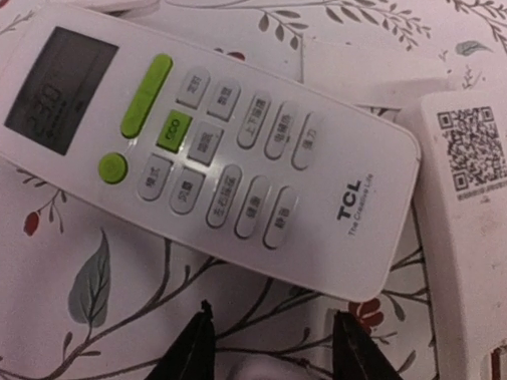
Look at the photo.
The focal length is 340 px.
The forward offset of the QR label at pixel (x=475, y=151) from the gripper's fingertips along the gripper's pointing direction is 0.026m.
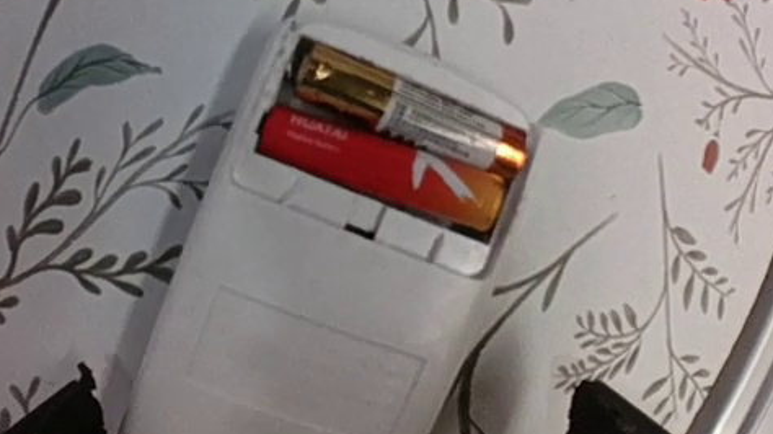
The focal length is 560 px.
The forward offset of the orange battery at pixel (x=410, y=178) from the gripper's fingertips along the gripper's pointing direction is 0.020m.
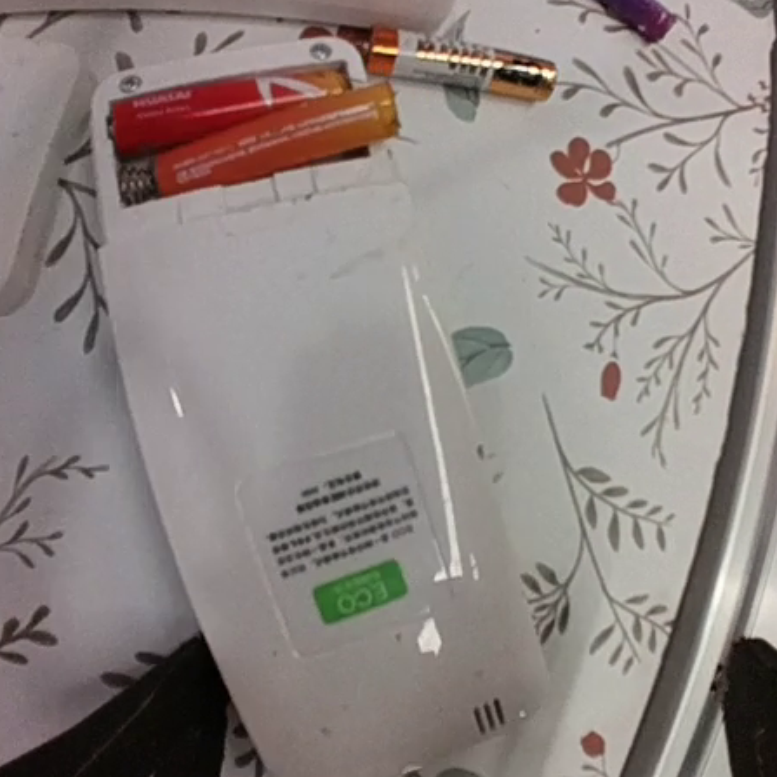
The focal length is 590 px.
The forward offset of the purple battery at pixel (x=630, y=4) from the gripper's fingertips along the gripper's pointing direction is 0.104m.
